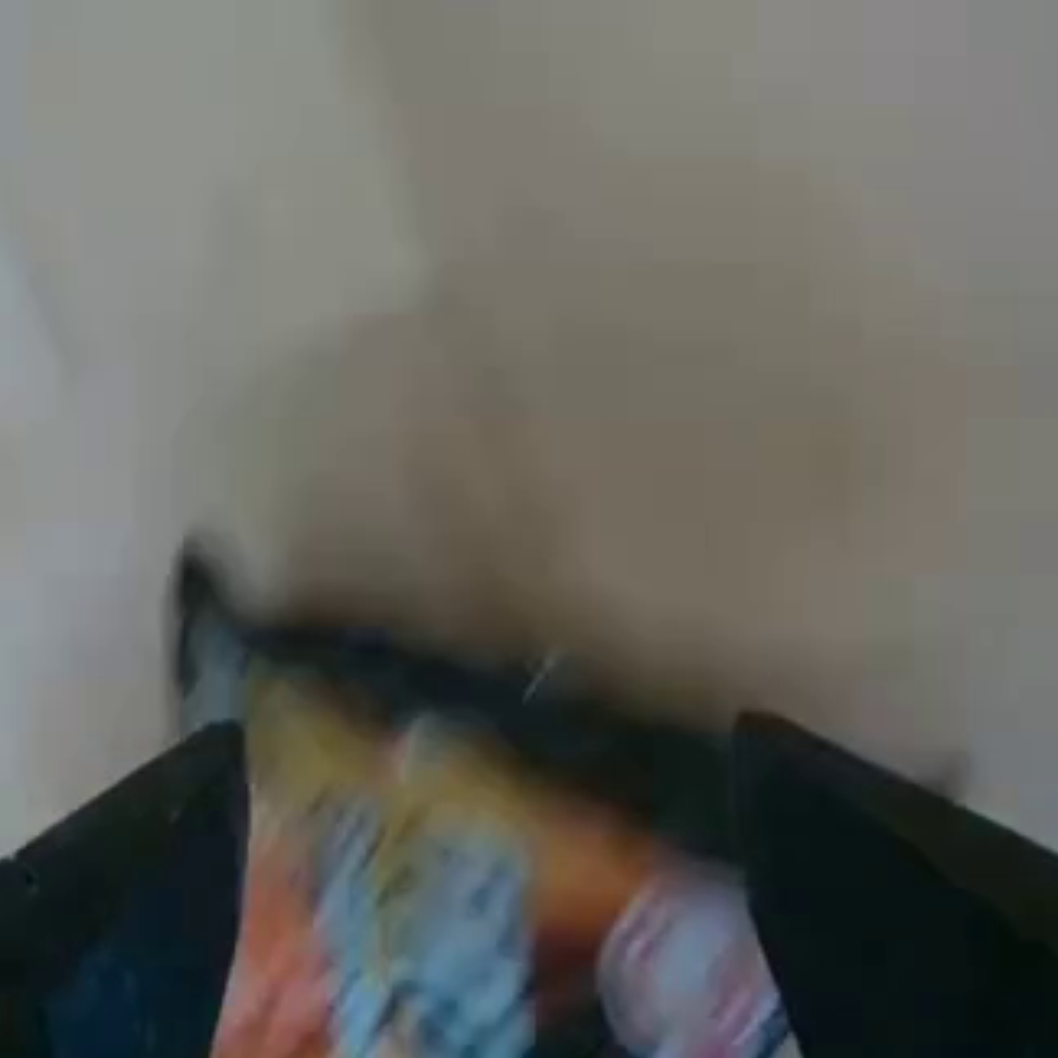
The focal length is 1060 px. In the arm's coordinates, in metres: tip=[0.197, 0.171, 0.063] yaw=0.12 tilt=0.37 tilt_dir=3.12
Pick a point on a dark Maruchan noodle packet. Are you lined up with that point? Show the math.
Dark Maruchan noodle packet: pixel (504, 1013)
Spot straight below the gripper: (603, 584)
Gap right in the picture ≈ -0.003 m
Gap up in the picture ≈ -0.052 m
Picture right, in the arm's axes = (cos(yaw), sin(yaw)) = (cos(0.12), sin(0.12)) = (0.993, 0.120)
Picture up, in the arm's axes = (-sin(yaw), cos(yaw)) = (-0.120, 0.993)
Move = gap right * picture right + gap up * picture up = -0.003 * (0.993, 0.120) + (-0.052) * (-0.120, 0.993) = (0.003, -0.052) m
Target = tip + move = (0.197, 0.171) + (0.003, -0.052) = (0.200, 0.119) m
Distance to move = sqrt(0.003^2 + (-0.052)^2) = 0.052 m
Lined up (within 0.02 m)? 0.052 >= 0.02, so no
